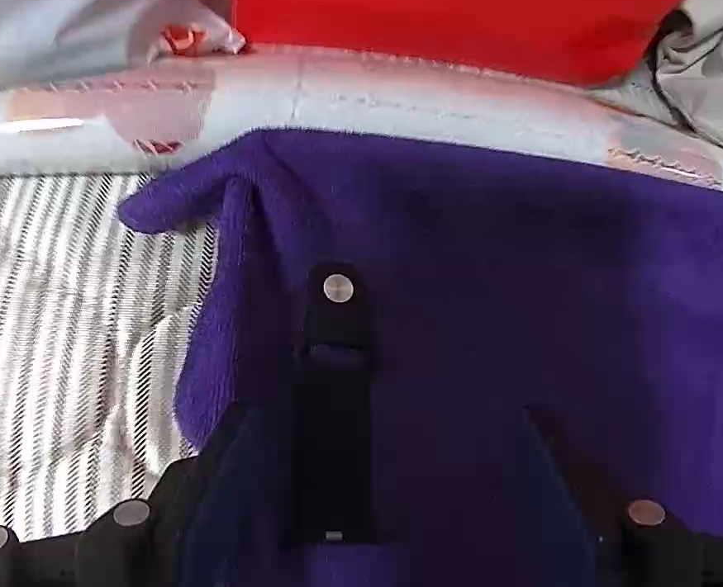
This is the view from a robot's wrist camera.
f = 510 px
How far apart are the spot at 184,190 and the spot at 588,567 in real space, point to point in inches? Roughly is fine.
Answer:
6 inches
Which is the more faraway one, the spot at 588,567 or the spot at 22,30?
Answer:
the spot at 22,30
Going by depth from the camera, is the spot at 184,190 the nearer one relative to the spot at 403,208?
Answer:
yes
Could you check which is nearer to the camera, the spot at 85,383 or the spot at 444,104?
Answer:
the spot at 85,383
Along the viewing direction, how far away is the spot at 592,249 in inches? Roughly is fine.
Answer:
8 inches
What distance separates the spot at 403,208 from the spot at 444,104 in inches? Roughly is fine.
Answer:
2 inches
Between the spot at 22,30 and the spot at 85,383, how far is it in inches? Roughly is fine.
Answer:
5 inches
